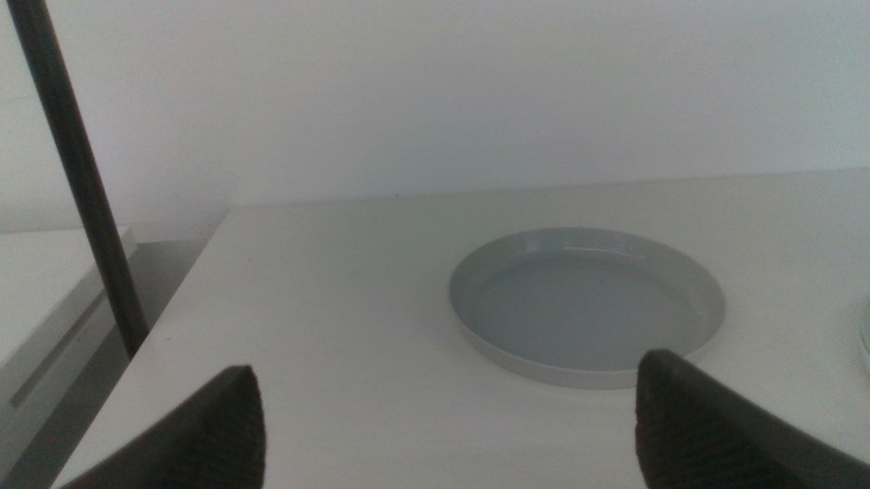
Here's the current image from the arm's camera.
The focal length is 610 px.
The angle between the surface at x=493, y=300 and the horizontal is 0 degrees.
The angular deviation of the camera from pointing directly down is 63 degrees.
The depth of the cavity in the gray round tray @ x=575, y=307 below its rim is 0.016 m.
